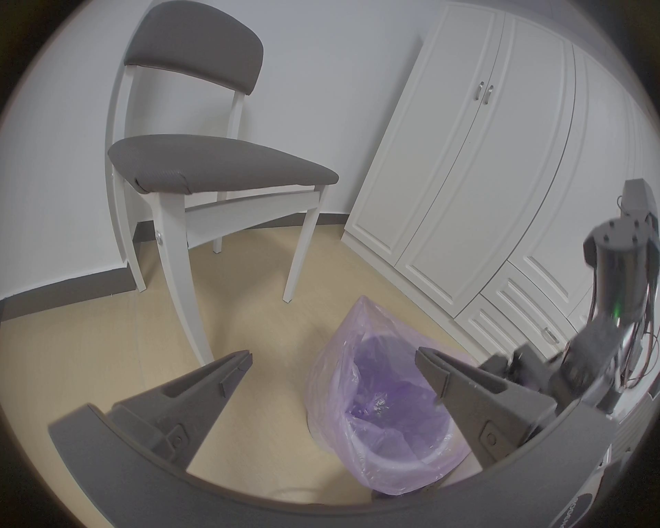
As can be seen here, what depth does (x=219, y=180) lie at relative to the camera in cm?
12.8

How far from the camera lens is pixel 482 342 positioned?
638 mm

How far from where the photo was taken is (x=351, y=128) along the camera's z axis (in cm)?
88.5

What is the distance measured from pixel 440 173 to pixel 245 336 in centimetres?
96.6

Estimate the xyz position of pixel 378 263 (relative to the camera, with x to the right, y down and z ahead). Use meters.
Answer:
(0.277, -0.007, 0.995)

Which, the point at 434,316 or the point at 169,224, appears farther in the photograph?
the point at 434,316

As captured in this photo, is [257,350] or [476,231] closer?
[257,350]

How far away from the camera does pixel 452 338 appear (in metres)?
0.749

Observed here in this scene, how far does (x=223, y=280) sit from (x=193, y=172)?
0.550 m

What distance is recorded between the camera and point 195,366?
1.072ft

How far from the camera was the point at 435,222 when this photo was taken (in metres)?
0.727

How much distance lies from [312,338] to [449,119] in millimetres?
1053

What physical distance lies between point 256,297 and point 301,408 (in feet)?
1.206

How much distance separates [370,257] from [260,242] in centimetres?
60.8

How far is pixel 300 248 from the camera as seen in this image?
0.492 metres

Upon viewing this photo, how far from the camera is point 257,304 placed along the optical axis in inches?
21.73

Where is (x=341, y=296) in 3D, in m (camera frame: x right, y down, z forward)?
(0.050, 0.129, 0.734)

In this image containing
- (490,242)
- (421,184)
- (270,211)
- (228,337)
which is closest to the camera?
(270,211)

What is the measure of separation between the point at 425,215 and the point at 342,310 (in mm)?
573

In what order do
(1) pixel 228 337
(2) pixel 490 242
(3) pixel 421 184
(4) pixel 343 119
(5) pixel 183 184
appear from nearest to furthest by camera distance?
(5) pixel 183 184, (1) pixel 228 337, (2) pixel 490 242, (3) pixel 421 184, (4) pixel 343 119

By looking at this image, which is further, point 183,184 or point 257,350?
point 257,350

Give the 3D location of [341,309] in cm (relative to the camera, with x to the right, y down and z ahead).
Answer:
(4.3, 17.0, 67.1)

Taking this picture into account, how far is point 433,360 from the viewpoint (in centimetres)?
7.2
